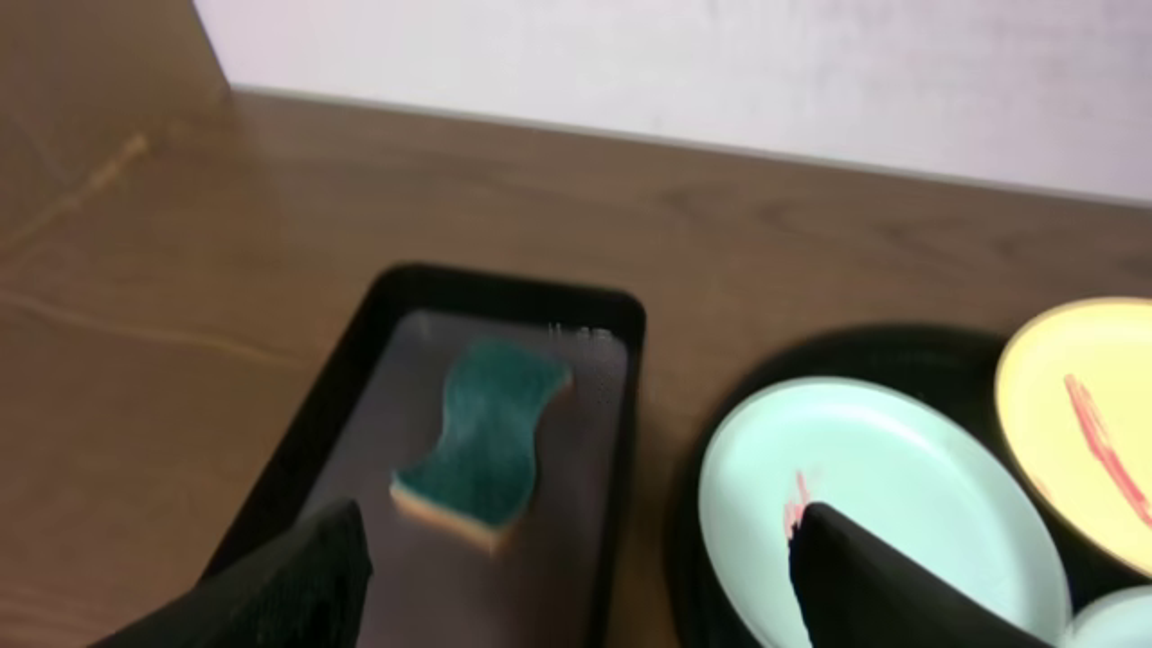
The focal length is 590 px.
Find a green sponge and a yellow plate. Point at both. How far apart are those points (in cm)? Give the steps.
Green sponge: pixel (465, 488), depth ≈ 30.7 cm
Yellow plate: pixel (1073, 375), depth ≈ 37.1 cm
Offset across the image ≈ 38.1 cm
Depth offset = 37.1 - 30.7 = 6.4 cm
Total distance = sqrt(offset across the image^2 + depth offset^2) = sqrt(38.1^2 + 6.4^2) = 38.6 cm
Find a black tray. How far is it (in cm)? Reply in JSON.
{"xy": [929, 360], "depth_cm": 40.3}
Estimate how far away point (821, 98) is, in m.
0.53
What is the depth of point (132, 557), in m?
0.31
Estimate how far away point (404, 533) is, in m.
0.32
